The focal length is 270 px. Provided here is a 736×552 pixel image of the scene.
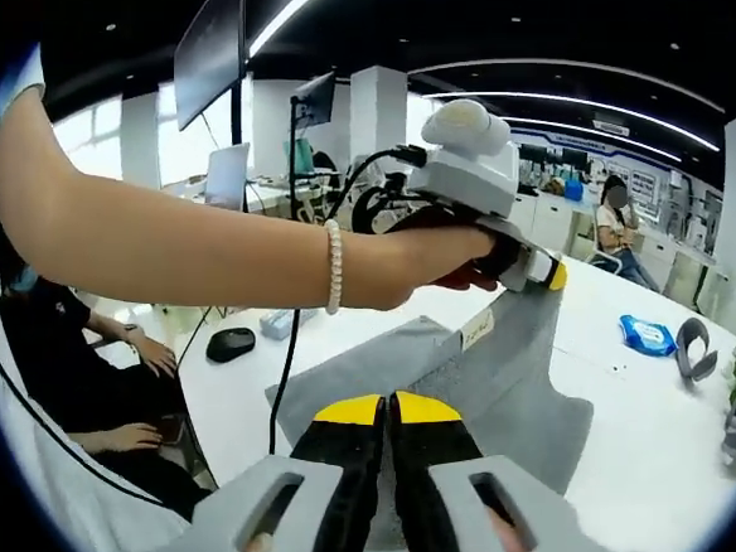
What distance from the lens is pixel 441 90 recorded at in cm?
446.4

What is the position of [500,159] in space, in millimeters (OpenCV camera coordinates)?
(91, -81, 154)

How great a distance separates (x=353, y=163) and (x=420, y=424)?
4.25 meters

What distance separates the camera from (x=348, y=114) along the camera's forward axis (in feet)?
13.88

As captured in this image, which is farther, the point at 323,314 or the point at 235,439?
the point at 323,314

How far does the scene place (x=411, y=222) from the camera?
0.581ft

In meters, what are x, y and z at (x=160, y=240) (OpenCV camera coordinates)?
(-0.100, -0.017, 0.099)

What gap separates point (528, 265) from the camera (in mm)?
170

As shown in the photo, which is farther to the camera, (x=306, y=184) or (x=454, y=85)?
(x=454, y=85)

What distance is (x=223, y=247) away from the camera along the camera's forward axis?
0.12 meters

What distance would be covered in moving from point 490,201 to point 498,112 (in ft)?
22.94

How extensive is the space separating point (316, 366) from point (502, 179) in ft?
1.24

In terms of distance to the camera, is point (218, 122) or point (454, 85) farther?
point (454, 85)

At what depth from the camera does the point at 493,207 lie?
0.535ft

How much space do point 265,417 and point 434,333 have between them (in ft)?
1.08

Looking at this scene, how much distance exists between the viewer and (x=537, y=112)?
4.42 metres

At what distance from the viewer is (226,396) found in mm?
342
